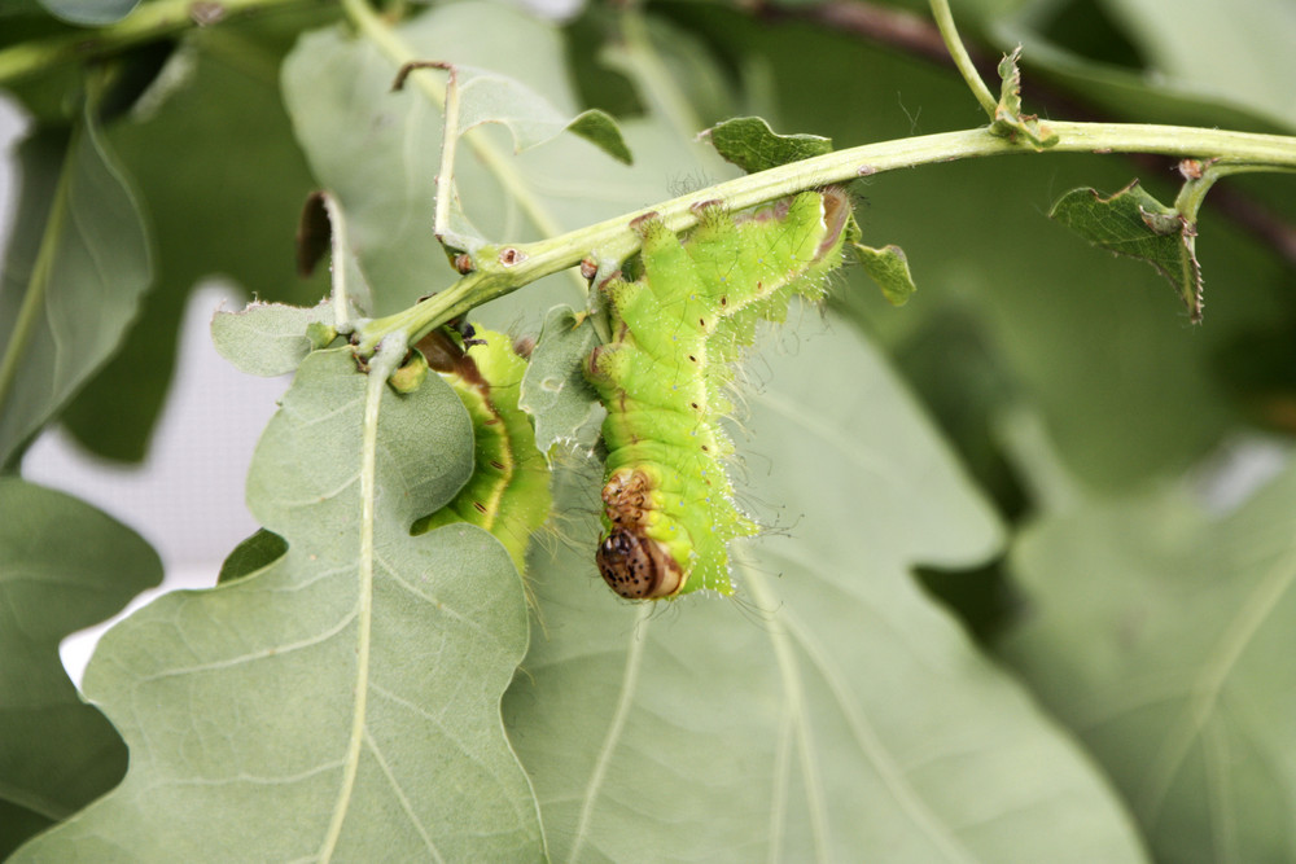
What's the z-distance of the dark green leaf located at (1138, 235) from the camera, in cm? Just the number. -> 19.3
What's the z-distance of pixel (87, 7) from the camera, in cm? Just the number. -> 23.6
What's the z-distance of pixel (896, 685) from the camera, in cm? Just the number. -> 27.0
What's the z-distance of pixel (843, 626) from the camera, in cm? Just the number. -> 26.6
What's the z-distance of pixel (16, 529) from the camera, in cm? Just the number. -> 22.6
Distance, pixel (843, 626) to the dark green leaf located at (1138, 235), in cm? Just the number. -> 9.9
